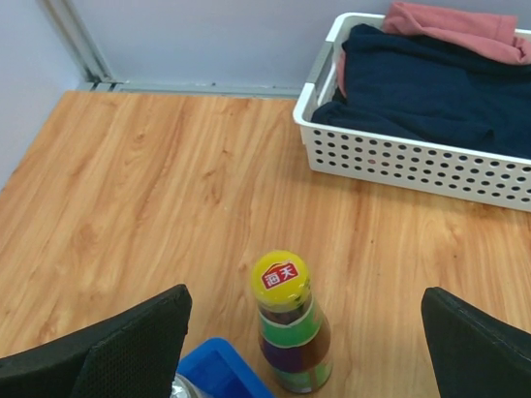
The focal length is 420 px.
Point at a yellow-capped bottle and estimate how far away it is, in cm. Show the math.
Location: (296, 334)
Endpoints: (260, 326), (324, 316)
Apparent size = √((324 − 260)² + (326 − 316)²) = 65 px
True size ≈ 4.2 cm
Depth = focal length × true size / apparent size = 420 × 4.2 / 65 = 27.1 cm
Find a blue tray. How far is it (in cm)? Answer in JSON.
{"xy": [213, 367], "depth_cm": 32.1}
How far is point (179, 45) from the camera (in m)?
0.62
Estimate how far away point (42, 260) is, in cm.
46.5
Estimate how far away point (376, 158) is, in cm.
44.6
